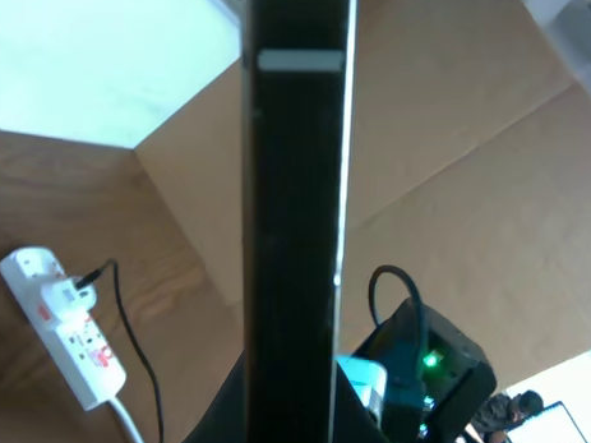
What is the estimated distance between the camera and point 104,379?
480 mm

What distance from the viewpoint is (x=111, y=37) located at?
57.5 centimetres

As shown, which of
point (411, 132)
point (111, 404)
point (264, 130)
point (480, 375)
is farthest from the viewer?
point (411, 132)

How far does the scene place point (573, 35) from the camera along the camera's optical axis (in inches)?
109.46

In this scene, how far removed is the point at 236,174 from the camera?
2.779 ft

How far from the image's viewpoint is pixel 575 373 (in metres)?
3.095

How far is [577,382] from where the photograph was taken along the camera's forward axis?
3091 millimetres

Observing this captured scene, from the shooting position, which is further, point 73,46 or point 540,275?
point 540,275

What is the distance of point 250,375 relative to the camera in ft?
0.188

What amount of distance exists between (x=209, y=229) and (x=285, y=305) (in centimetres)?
83.9

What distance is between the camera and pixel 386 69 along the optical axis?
0.753m

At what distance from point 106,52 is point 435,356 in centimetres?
59.6

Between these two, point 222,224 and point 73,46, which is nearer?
point 73,46

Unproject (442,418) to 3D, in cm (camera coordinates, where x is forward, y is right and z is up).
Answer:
(24.7, 8.7, -11.7)

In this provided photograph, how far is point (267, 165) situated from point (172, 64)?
745mm

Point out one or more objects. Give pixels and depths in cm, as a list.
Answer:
- socket [70, 331]: 48.0 cm

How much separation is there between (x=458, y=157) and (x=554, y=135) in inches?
6.15

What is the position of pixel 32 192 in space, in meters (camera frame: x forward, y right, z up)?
(0.583, -0.376, 0.042)
